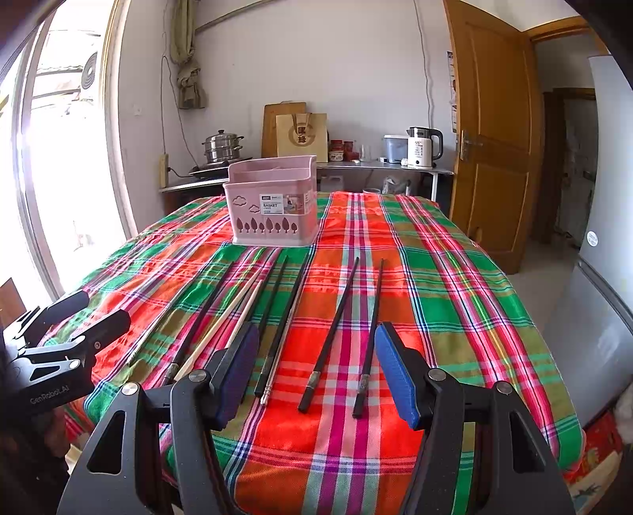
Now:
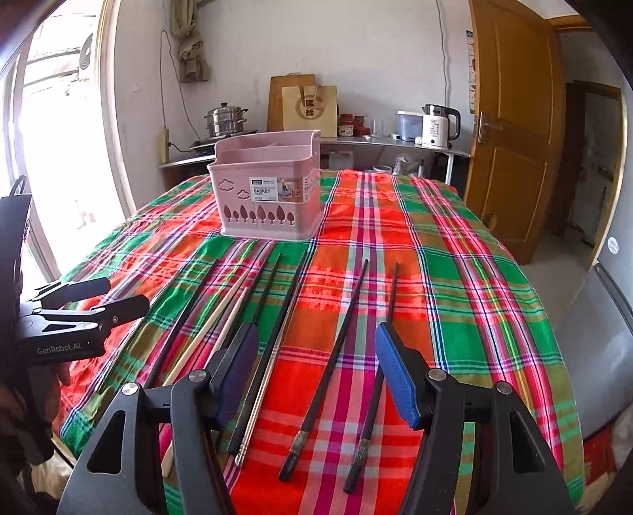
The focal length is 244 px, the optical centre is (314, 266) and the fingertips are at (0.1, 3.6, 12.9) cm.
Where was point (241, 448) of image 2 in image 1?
[265, 390]
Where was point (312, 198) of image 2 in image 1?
[311, 212]
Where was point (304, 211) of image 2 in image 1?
[304, 222]
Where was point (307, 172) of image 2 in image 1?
[307, 189]
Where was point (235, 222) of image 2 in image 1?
[245, 233]
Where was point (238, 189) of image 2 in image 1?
[250, 204]
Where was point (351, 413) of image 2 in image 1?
[353, 359]
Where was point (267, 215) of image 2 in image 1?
[274, 226]
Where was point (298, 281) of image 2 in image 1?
[303, 274]
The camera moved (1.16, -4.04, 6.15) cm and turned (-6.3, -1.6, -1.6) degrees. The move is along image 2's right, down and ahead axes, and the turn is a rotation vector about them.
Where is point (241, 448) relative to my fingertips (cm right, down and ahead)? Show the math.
Same point in image 1: (265, 390)
Lens distortion: too large to triangulate
Depth ≈ 12.0 cm
Right of the camera ≈ -4.8 cm
Down from the camera ≈ 11.8 cm
Offset = (right, down, depth) − fingertips = (-4.8, 11.8, 12.0) − (0.1, 3.6, 12.9) = (-4.9, 8.2, -0.9) cm
Between the fingers? no
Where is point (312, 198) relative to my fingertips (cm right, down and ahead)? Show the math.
Same point in image 1: (311, 212)
Lens distortion: small
With the camera's turn undone = (311, 212) rotated by (6.3, 1.6, 1.6) degrees = (320, 183)
Shift in y = 183 − 198 = -15 px
Pixels from centre = 183 − 266 = -83 px
Depth = (focal length × move down − pixels from centre × move ahead) ÷ shift = (244 × (-4.04) − (-83) × 6.15) ÷ (-15) = (-985.76 − (-510.45)) ÷ (-15) = -475.31 ÷ (-15) = 31.7 cm
Right of the camera ≈ -0.3 cm
Down from the camera ≈ -9.0 cm
Offset = (right, down, depth) − fingertips = (-0.3, -9.0, 31.7) − (0.1, 3.6, 12.9) = (-0.4, -12.6, 18.8) cm
Between the fingers? no
